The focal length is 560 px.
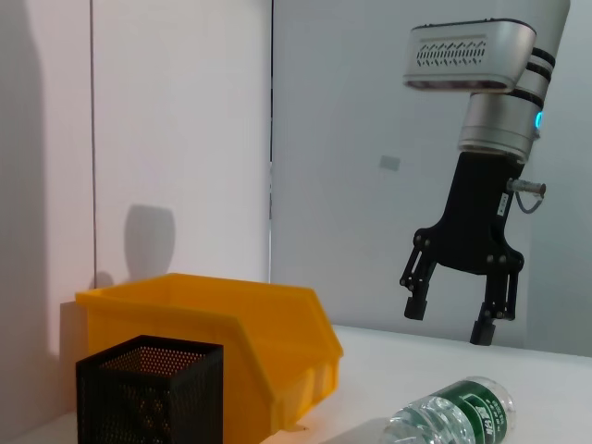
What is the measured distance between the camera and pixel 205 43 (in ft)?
2.439

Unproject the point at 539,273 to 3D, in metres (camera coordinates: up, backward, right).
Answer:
(-0.119, -1.369, 0.603)

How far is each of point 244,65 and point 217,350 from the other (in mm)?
554

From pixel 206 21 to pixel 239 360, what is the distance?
18.95 inches

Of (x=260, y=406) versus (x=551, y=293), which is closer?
(x=260, y=406)

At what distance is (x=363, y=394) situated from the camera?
1.984 feet

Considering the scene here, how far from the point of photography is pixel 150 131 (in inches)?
25.27

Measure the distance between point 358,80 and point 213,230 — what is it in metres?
0.328

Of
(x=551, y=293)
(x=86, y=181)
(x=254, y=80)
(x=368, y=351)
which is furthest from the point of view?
(x=551, y=293)

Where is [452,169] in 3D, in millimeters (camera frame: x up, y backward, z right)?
(80, -830, 240)

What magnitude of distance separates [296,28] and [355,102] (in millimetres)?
158

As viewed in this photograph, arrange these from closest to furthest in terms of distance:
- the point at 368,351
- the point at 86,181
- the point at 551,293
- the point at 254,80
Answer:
1. the point at 86,181
2. the point at 368,351
3. the point at 254,80
4. the point at 551,293

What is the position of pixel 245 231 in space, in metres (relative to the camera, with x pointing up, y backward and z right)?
(-0.012, -0.859, -0.067)

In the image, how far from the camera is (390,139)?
86.0 centimetres

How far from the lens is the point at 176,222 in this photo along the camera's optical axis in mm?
693

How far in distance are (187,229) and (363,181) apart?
0.303 meters

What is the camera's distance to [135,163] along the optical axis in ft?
2.040

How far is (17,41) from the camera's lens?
0.479 meters

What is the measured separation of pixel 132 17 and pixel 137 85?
7.1cm

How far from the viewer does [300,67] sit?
2.977 feet

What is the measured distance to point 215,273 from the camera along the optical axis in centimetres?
78.4

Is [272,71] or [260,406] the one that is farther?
[272,71]

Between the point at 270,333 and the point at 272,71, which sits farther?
the point at 272,71
